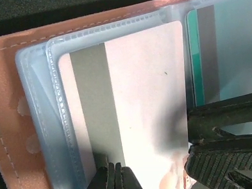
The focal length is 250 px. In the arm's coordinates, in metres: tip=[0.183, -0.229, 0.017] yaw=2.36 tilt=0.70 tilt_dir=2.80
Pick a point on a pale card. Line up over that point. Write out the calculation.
Pale card: pixel (144, 97)
Going straight down, the gripper lands at: (95, 166)
Offset right in the picture ≈ 0.016 m
Offset up in the picture ≈ 0.030 m
Picture right, in the arm's axes = (cos(yaw), sin(yaw)) = (cos(2.36), sin(2.36)) = (-0.710, 0.704)
Picture up, in the arm's axes = (-sin(yaw), cos(yaw)) = (-0.704, -0.710)
Move = offset right × picture right + offset up × picture up = 0.016 × (-0.710, 0.704) + 0.030 × (-0.704, -0.710) = (-0.032, -0.010) m
New position = tip + move = (0.183, -0.229) + (-0.032, -0.010) = (0.151, -0.239) m
Distance to move = √((-0.032)² + (-0.010)²) = 0.034 m
Lined up to begin with (within 0.02 m)? 0.034 ≥ 0.02, so no
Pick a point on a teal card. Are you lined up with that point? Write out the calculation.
Teal card: pixel (228, 58)
Going straight down, the gripper lands at: (95, 166)
Offset right in the picture ≈ 0.077 m
Offset up in the picture ≈ 0.044 m
Picture right, in the arm's axes = (cos(yaw), sin(yaw)) = (cos(2.36), sin(2.36)) = (-0.710, 0.704)
Picture up, in the arm's axes = (-sin(yaw), cos(yaw)) = (-0.704, -0.710)
Move = offset right × picture right + offset up × picture up = 0.077 × (-0.710, 0.704) + 0.044 × (-0.704, -0.710) = (-0.086, 0.023) m
New position = tip + move = (0.183, -0.229) + (-0.086, 0.023) = (0.097, -0.206) m
Distance to move = √((-0.086)² + 0.023²) = 0.089 m
Lined up (within 0.02 m)? 0.089 ≥ 0.02, so no
